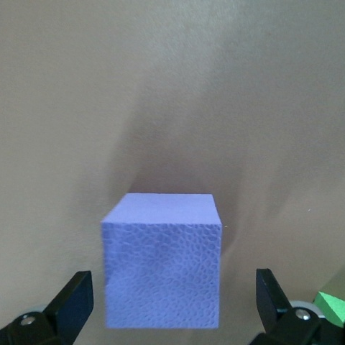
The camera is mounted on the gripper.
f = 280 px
Which has the larger depth value, the purple block at (160,258) or point (324,322)?
Answer:
the purple block at (160,258)
More than 9 centimeters between the camera and point (209,73)? Return a boolean.
Answer:
true
Checking: how far is point (66,160) from the purple block at (160,258)? (in cm)
Answer:
10.1 centimeters
How far off is point (62,75) from whoever took this picture? (in cm)
Answer:
18.5 centimeters
Does point (66,160) fall at a range of less than 10 centimeters from the camera? Return a boolean.
Answer:
false
